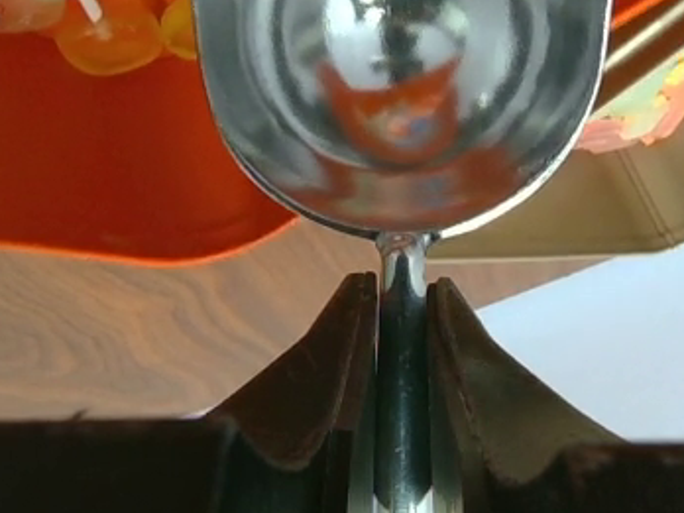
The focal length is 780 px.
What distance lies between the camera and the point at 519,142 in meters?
0.109

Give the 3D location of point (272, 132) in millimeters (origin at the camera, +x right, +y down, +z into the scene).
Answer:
(-10, -18, 110)

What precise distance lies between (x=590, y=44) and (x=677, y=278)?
0.604 meters

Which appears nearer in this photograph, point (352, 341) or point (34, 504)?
point (34, 504)

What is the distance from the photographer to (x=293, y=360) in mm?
103

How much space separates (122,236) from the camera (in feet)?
0.525

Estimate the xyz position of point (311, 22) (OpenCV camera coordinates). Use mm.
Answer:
(-4, -32, 105)

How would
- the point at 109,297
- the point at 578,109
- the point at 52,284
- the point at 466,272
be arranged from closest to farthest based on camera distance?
the point at 578,109
the point at 52,284
the point at 109,297
the point at 466,272

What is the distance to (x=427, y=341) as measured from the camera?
4.56 inches

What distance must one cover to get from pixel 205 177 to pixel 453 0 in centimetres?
8.7

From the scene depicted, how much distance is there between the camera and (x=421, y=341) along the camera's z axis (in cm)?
11.5

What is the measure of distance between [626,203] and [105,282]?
22.2 centimetres

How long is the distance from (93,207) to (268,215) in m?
0.036

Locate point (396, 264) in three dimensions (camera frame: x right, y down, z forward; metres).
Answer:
(0.008, 0.001, 0.116)

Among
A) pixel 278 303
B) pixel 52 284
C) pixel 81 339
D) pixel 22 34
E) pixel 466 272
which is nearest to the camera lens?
pixel 22 34

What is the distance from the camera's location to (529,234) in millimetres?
272

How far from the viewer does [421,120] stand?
0.361ft

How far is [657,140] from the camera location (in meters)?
0.340

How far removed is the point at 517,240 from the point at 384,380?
6.43 inches

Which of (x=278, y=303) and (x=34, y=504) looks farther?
(x=278, y=303)

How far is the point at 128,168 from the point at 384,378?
83 millimetres

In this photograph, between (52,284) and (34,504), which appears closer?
(34,504)

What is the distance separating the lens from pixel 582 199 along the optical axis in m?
0.310
